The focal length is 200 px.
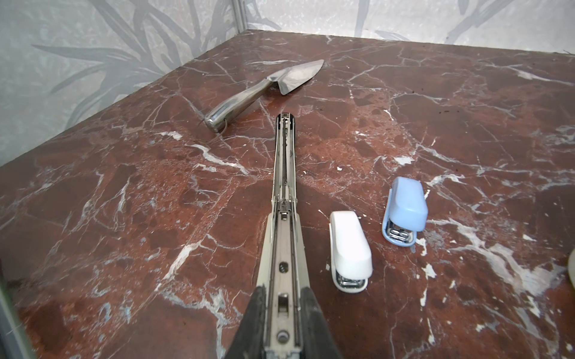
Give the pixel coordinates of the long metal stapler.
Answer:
(281,217)

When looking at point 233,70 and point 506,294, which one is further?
point 233,70

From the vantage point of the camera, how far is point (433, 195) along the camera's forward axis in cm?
21.2

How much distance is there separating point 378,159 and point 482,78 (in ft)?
0.879

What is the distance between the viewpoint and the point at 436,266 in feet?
0.560

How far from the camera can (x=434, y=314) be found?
0.151 m

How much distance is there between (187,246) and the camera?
0.681 ft

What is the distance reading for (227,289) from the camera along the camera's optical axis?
0.583 ft

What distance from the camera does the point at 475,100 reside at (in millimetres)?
302

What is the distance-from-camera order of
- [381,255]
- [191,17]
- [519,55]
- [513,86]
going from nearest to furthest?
[381,255] → [513,86] → [519,55] → [191,17]

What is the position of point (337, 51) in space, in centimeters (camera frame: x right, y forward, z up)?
(13.4, 47.1, 28.3)

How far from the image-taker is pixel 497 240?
178 mm

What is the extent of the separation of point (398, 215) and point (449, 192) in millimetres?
93

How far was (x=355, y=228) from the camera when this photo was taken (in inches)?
6.47

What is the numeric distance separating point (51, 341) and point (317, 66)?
510 mm

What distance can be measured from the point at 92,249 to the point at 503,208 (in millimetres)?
420

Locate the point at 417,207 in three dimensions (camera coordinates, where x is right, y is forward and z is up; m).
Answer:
(0.112, 0.165, -0.020)

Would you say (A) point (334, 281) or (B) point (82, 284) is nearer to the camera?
(A) point (334, 281)
